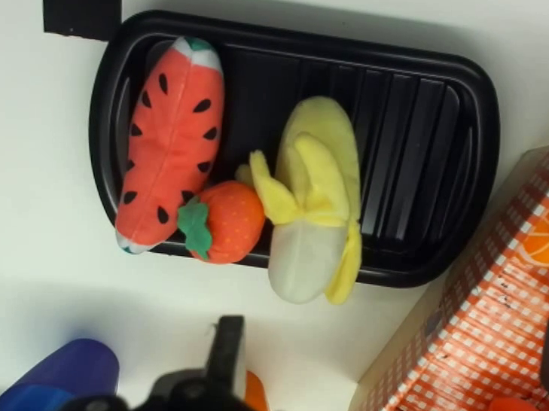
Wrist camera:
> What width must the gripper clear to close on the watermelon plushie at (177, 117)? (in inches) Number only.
2.2
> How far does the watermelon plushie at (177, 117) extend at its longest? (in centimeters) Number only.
12.9
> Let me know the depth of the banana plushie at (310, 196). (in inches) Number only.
12.6
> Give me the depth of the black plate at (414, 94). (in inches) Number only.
14.1
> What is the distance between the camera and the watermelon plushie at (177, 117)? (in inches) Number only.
12.7
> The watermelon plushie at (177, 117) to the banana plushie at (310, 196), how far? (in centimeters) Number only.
9.0
